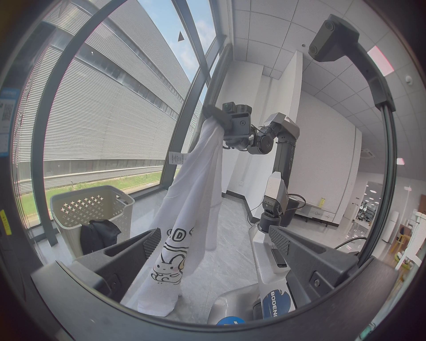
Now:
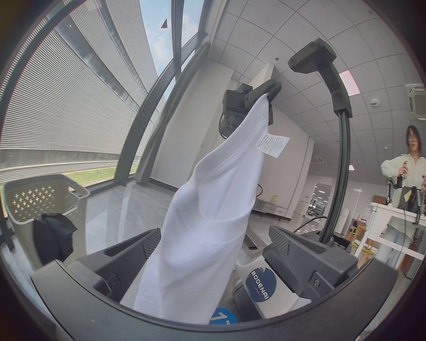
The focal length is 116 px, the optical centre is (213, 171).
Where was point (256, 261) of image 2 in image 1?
[278, 281]
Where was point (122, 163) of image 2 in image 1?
[167, 169]
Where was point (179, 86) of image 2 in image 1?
[212, 90]
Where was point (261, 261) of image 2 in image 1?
[282, 283]
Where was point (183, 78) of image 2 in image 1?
[214, 83]
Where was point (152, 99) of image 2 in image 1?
[187, 109]
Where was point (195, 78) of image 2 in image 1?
[226, 80]
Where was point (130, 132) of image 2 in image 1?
[170, 141]
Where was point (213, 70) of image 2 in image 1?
[243, 69]
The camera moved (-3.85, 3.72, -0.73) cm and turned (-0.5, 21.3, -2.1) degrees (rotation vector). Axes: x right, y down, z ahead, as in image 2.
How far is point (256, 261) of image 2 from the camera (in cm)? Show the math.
Match in image 1: (278, 281)
Lens distortion: too large to triangulate
Depth by eye ~ 22.2 cm
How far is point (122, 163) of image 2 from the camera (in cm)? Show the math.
Match in image 1: (167, 169)
Lens distortion: too large to triangulate
Depth by eye ~ 115.6 cm
